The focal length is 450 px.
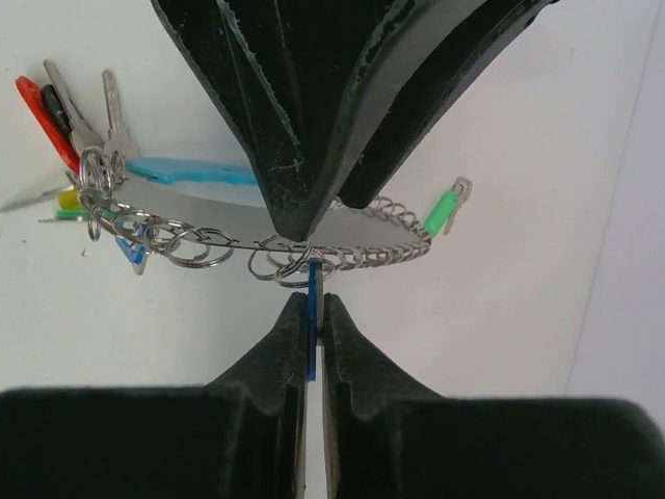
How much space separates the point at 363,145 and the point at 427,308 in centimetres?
33.6

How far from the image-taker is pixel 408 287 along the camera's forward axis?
395mm

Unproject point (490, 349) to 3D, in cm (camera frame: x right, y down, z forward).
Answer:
(18.0, 11.4, 51.3)

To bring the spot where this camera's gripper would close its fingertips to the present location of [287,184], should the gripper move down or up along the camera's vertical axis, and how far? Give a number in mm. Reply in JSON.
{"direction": "up", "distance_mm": 34}

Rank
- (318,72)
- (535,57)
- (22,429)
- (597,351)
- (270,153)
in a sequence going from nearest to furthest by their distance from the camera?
(22,429) → (318,72) → (270,153) → (535,57) → (597,351)

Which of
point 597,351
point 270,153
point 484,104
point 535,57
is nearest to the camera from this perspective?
point 270,153

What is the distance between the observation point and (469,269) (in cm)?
44.3

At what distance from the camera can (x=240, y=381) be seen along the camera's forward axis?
79mm

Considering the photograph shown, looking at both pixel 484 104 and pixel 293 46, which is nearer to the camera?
pixel 293 46

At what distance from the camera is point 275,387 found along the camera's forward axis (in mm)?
76

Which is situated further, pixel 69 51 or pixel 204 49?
pixel 69 51

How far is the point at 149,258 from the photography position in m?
0.25

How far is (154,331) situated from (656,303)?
604 mm

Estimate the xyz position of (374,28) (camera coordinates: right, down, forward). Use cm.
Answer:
(0.7, -3.6, 7.3)

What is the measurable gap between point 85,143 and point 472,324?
1.298 ft

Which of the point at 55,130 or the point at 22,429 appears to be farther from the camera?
the point at 55,130

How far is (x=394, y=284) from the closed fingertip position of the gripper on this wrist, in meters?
0.24

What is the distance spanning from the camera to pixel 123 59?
21.6cm

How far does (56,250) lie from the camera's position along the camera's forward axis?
0.22 m

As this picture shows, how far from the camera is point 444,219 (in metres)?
0.39

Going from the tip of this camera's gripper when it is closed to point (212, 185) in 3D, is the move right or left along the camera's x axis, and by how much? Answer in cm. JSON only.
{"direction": "left", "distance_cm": 6.3}

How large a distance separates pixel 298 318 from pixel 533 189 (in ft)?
1.40

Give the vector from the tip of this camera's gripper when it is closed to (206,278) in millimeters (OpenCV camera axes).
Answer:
(-73, 1, 126)

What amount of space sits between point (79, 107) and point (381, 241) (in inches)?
6.24

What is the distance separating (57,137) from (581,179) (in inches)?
20.89

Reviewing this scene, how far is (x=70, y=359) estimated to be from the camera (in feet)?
0.79

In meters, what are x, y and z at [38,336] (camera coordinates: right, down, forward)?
(-0.153, 0.045, 0.228)
